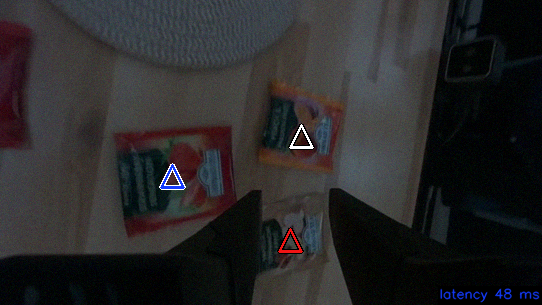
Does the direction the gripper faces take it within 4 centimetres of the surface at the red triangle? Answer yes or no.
no

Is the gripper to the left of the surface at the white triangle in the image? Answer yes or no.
yes

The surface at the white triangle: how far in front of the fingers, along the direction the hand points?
~12 centimetres

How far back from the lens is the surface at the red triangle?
~23 centimetres

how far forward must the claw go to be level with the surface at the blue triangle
~7 centimetres

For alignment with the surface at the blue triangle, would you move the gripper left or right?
left

